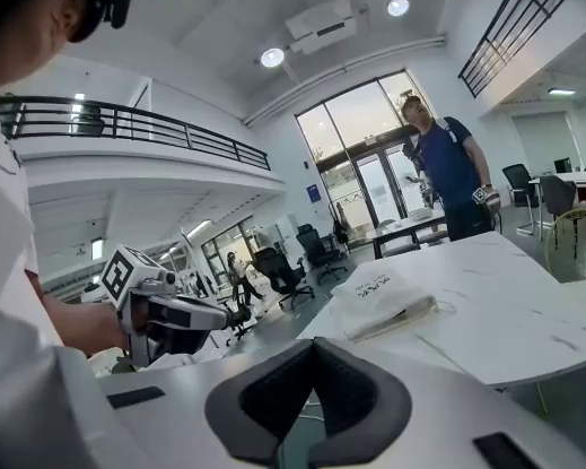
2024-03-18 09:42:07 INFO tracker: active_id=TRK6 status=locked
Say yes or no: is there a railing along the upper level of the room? Yes, there is.
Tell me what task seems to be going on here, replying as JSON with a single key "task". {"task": "people using hand-held grippers at a table with a white cloth item on it"}
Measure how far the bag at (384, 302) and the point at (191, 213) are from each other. ~15.4 ft
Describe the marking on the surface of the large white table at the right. Thin grey marble-like veins
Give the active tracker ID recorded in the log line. TRK6
